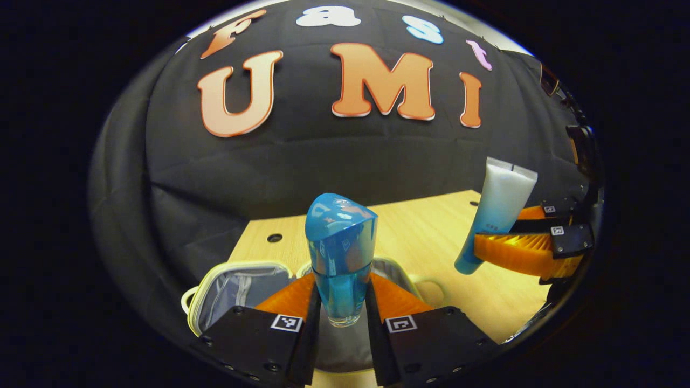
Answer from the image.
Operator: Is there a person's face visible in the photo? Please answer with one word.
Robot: No
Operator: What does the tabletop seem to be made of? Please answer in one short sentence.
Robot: The tabletop seems to be made of light-coloured wood.
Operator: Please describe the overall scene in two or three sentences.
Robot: A fisheye view shows a gripper with orange fingers holding a shiny blue bottle above a light wooden table, with an open, pale-rimmed case behind it. To the right, another gripper with orange fingers holds a white and blue tube. A dark cloth backdrop behind the table displays large decorative letters.
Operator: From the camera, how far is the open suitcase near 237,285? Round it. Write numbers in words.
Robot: Thirty-one centimetres
